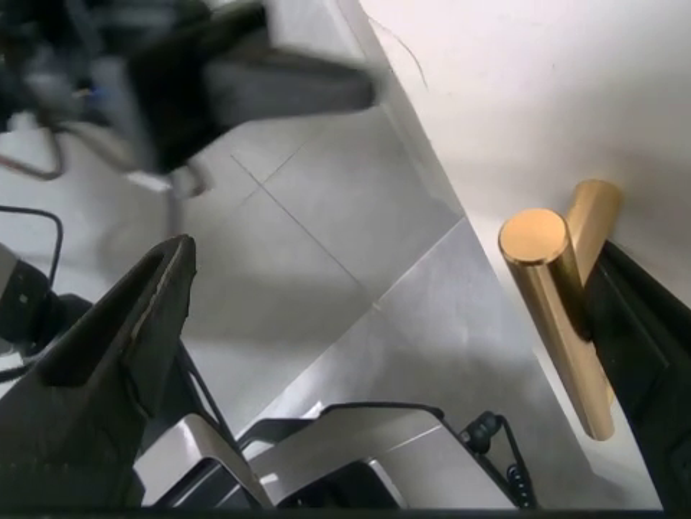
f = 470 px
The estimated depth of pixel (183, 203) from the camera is 60.4 cm.
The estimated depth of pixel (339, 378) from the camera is 90.4 cm.
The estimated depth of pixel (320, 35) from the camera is 52.0 cm.
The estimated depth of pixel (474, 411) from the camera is 74.7 cm.
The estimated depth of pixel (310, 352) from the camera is 89.9 cm.
